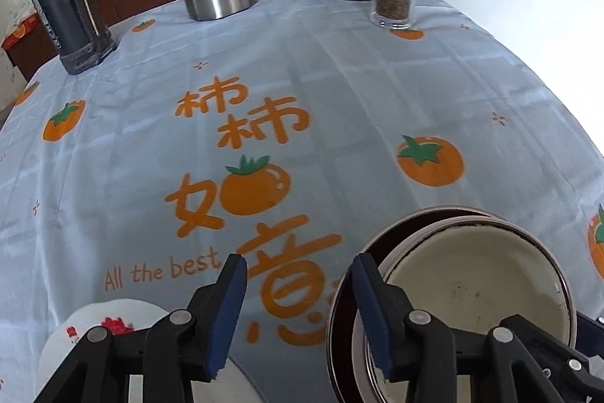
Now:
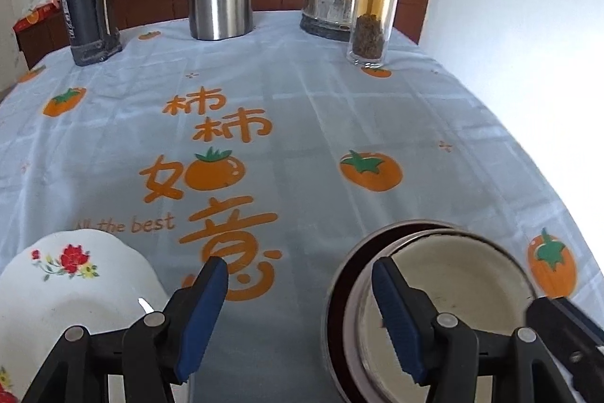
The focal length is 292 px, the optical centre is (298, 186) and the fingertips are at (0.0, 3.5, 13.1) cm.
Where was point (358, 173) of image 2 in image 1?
[418, 166]
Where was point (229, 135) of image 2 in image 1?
[261, 135]
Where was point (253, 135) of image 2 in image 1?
[289, 132]
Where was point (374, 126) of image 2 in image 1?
[422, 102]
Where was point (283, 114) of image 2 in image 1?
[318, 99]
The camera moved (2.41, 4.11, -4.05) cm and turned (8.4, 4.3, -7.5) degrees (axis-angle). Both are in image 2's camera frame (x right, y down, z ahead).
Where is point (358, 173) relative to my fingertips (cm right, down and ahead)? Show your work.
Same point in image 1: (418, 166)
Lens distortion: small
Corrected for the turn = (418, 166) rotated by (-8.4, -4.3, 7.5) degrees = (392, 223)
Parallax in y = 223 - 173 = 50 px
Pixels from centre = 223 - 186 = 37 px
Depth = (focal length · move down - pixels from centre · move ahead) / parallax = (292 · 4.11 - 37 · (-4.05)) / 50 = (1200.12 - (-149.85)) / 50 = 1349.97 / 50 = 27.0 cm
Right of the camera ≈ 5.7 cm
Down from the camera ≈ -1.2 cm
From the fingertips = (right, down, depth) - fingertips = (5.7, -1.2, 27.0) - (0.0, 3.5, 13.1) = (5.7, -4.7, 13.9) cm
Between the fingers? no
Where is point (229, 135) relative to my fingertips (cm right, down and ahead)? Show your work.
Same point in image 1: (261, 135)
Lens distortion: small
Corrected for the turn = (261, 135) rotated by (-8.4, -4.3, 7.5) degrees = (243, 172)
Parallax in y = 172 - 135 = 37 px
Pixels from centre = 172 - 186 = -14 px
Depth = (focal length · move down - pixels from centre · move ahead) / parallax = (292 · 4.11 - (-14) · (-4.05)) / 37 = (1200.12 - 56.7) / 37 = 1143.42 / 37 = 30.9 cm
Right of the camera ≈ -7.5 cm
Down from the camera ≈ -5.5 cm
From the fingertips = (right, down, depth) - fingertips = (-7.5, -5.5, 30.9) - (0.0, 3.5, 13.1) = (-7.5, -9.0, 17.8) cm
Between the fingers? no
